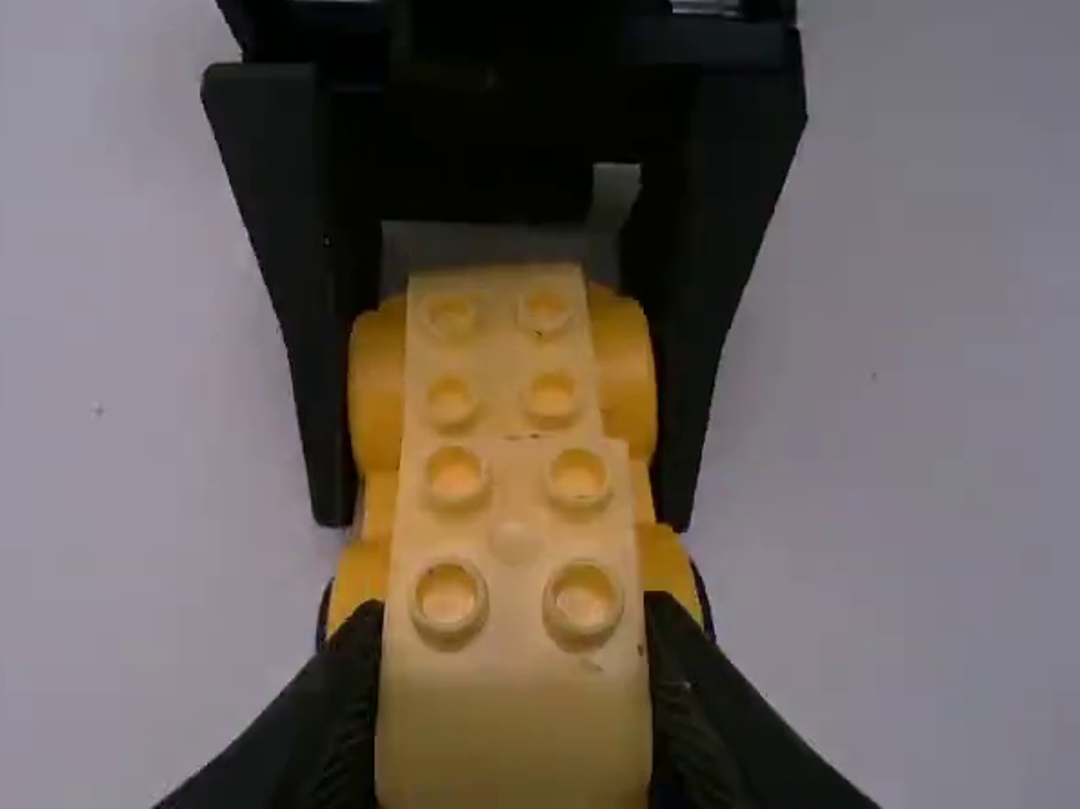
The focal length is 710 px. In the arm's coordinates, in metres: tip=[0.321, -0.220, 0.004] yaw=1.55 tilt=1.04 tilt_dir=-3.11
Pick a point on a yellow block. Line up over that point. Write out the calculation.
Yellow block: pixel (517, 709)
Going straight down, the gripper lands at: (517, 637)
Gap right in the image ≈ 0.000 m
Gap up in the image ≈ -0.010 m
Image right, in the arm's axes = (cos(yaw), sin(yaw)) = (cos(1.55), sin(1.55)) = (0.021, 1.000)
Image up, in the arm's axes = (-sin(yaw), cos(yaw)) = (-1.000, 0.021)
Move = gap right × image right + gap up × image up = 0.000 × (0.021, 1.000) + (-0.010) × (-1.000, 0.021) = (0.010, 0.000) m
Goal = tip + move = (0.321, -0.220) + (0.010, 0.000) = (0.331, -0.220) m
Distance to move = √(0.010² + 0.000²) = 0.010 m
Lined up before moving (within 0.02 m)? 0.010 < 0.02, so yes
